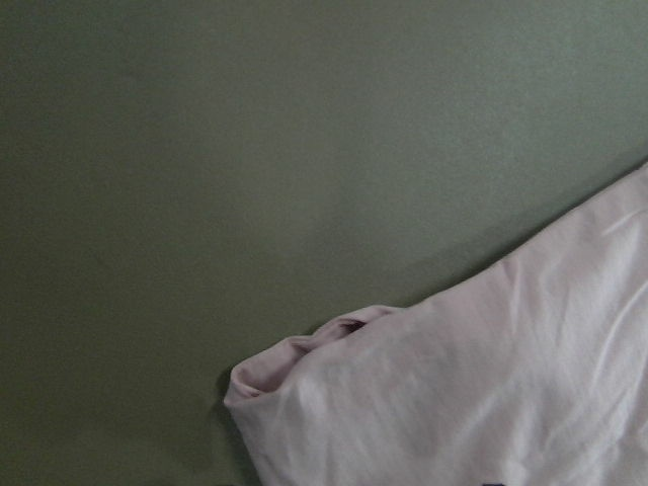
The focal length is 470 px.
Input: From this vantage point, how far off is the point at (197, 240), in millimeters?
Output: 170
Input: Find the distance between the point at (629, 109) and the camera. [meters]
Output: 0.212
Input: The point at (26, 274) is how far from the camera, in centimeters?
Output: 15.8
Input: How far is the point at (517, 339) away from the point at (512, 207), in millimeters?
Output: 55
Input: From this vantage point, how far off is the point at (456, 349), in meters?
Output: 0.175
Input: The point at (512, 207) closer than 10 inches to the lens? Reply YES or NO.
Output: YES.
